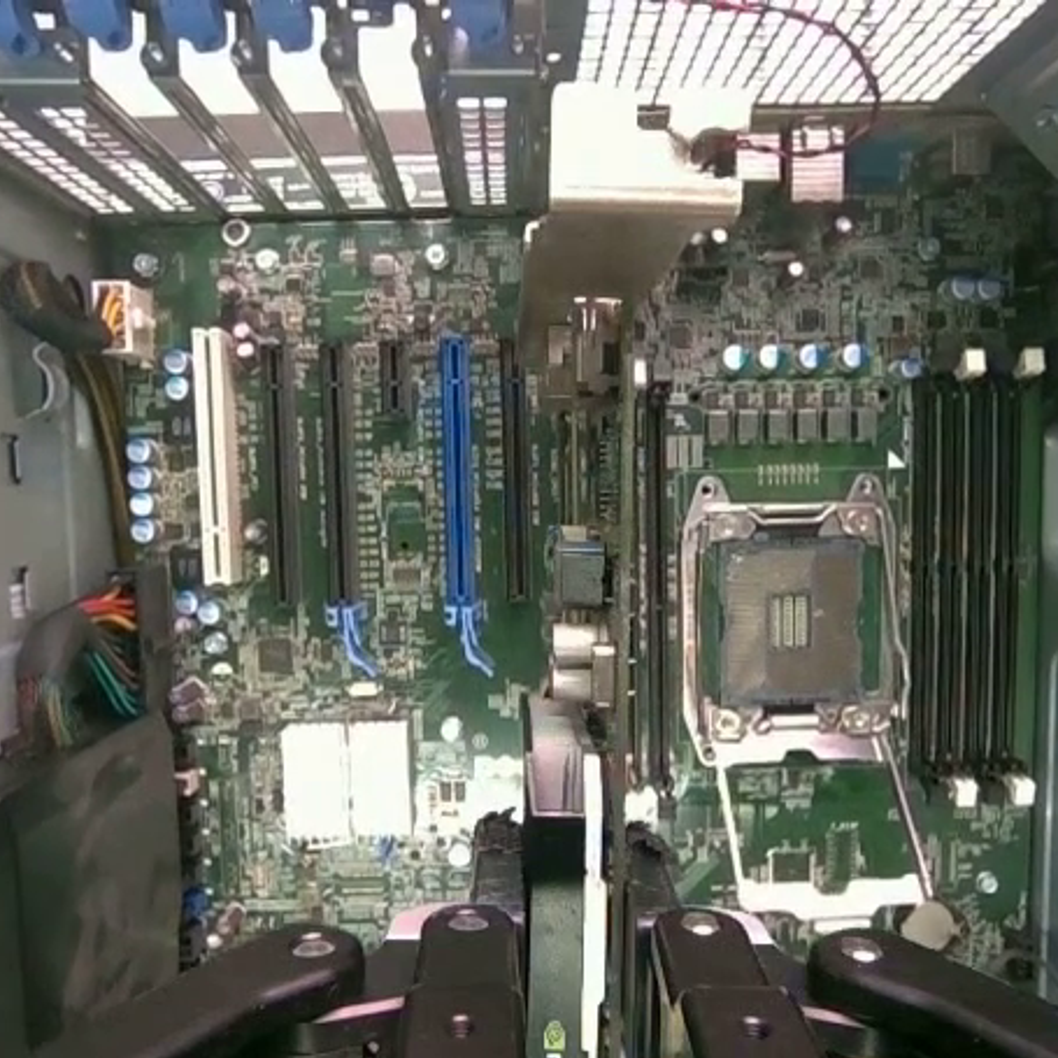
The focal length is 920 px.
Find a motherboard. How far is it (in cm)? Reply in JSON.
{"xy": [724, 540], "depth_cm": 32.1}
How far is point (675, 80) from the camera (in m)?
0.258
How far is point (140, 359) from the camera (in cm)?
30.6
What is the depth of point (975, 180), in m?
0.309
